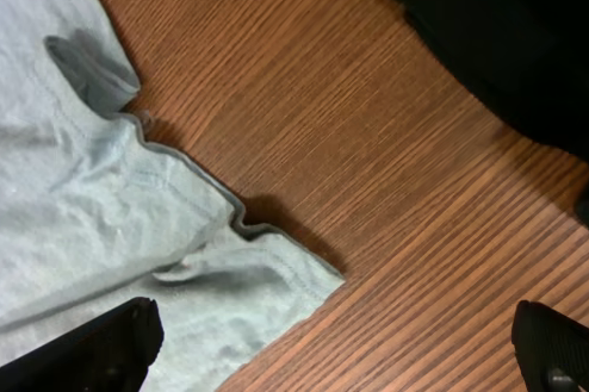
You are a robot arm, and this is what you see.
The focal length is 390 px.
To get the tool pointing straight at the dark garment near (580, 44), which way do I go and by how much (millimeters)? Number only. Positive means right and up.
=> (109, 53)
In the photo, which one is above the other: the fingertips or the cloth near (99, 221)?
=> the cloth near (99, 221)
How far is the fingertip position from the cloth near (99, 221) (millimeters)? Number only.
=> 193
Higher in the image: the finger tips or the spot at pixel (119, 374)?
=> the finger tips
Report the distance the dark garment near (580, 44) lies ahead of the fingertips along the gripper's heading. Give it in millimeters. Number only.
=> 111
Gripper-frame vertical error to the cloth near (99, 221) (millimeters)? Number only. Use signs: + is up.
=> -47
